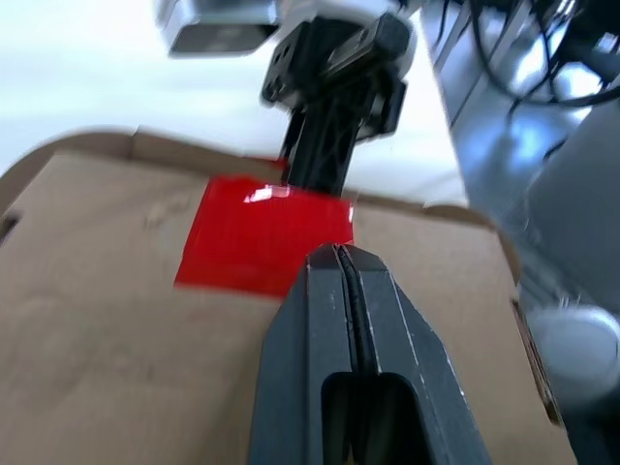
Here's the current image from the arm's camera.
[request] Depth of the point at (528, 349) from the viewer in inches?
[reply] 4.6 inches
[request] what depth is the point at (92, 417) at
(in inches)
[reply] 3.1 inches
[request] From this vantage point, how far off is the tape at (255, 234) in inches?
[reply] 4.6 inches
